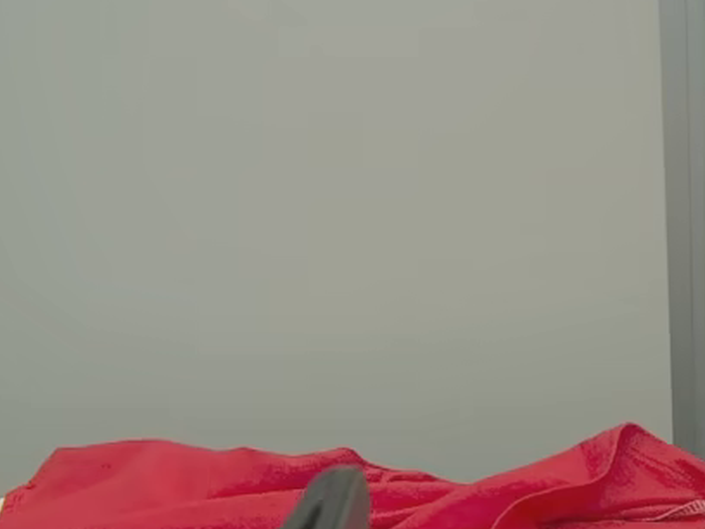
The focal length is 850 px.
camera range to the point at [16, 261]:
0.86 m.
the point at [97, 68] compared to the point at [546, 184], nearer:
The point at [546, 184].
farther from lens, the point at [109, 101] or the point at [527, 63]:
The point at [109, 101].
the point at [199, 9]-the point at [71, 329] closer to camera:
The point at [199, 9].
